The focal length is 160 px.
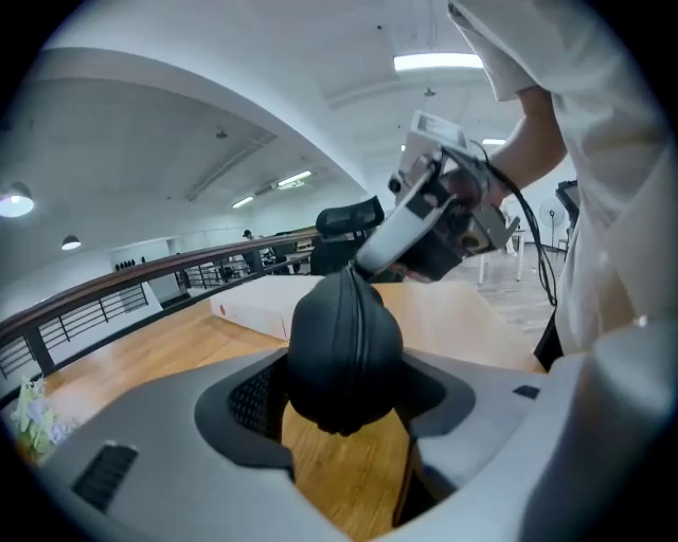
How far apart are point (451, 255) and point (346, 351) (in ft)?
0.503

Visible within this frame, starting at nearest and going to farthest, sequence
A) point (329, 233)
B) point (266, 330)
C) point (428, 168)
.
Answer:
point (428, 168) < point (266, 330) < point (329, 233)

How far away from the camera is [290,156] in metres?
3.441

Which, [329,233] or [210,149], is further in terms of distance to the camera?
[210,149]

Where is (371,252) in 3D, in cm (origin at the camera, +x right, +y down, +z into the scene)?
(2.6, -1.4, 12.1)

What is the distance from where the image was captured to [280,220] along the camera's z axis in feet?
17.040

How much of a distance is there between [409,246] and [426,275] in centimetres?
6.0

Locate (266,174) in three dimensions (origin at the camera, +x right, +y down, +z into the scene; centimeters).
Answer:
(-210.9, -287.2, 411.3)

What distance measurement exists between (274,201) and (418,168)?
5964 millimetres

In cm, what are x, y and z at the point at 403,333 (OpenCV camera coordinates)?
(11.3, 11.0, 25.5)

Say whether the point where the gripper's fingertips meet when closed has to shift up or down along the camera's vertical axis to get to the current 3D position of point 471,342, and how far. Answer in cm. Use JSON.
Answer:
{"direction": "down", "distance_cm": 5.8}

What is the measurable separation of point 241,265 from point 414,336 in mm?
3811

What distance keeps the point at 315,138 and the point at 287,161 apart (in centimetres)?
250.2

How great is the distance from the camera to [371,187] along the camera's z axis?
4.244 m

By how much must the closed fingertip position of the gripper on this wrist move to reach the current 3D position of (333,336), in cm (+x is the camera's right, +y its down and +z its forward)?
(-1.0, -1.7, -2.5)

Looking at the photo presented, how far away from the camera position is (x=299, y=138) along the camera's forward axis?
1.502 m

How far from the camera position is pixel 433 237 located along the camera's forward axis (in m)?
0.143

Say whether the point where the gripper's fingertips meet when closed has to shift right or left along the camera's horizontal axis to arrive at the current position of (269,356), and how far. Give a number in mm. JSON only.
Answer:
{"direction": "left", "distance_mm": 53}

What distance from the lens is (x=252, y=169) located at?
3678mm

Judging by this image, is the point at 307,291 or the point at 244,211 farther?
the point at 244,211

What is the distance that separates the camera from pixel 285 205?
16.605 ft

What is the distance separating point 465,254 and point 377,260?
0.413 ft

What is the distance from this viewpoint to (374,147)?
3720mm

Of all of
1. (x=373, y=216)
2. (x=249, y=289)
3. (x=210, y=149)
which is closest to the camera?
(x=249, y=289)

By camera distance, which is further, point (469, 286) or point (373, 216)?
point (373, 216)

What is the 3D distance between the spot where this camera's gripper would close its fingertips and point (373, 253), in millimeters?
70

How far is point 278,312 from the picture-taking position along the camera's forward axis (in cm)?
27.3
